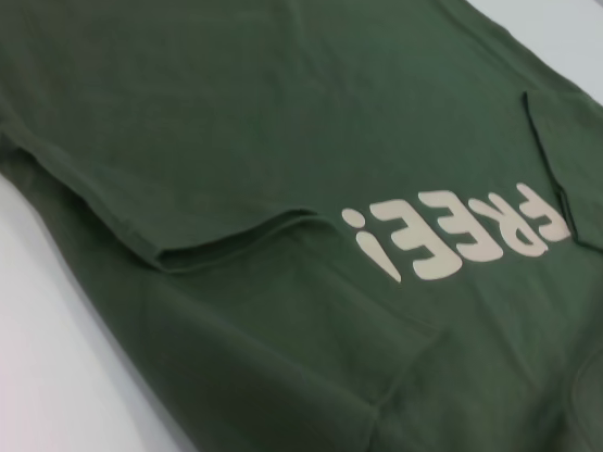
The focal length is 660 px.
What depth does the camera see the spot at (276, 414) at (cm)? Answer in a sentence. The distance between the lens and the spot at (276, 414) is 24.6 centimeters.
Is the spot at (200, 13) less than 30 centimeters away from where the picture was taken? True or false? False.
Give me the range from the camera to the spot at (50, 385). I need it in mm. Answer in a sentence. Relative to the camera, the spot at (50, 385) sits at a depth of 222 millimeters.
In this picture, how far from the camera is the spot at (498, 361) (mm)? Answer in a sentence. The distance between the lens and the spot at (498, 361) is 320 millimeters.
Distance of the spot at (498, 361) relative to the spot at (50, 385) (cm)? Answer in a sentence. The real-world distance between the spot at (50, 385) and the spot at (498, 361) is approximately 20.4 centimeters.
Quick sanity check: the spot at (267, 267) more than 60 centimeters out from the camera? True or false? False.
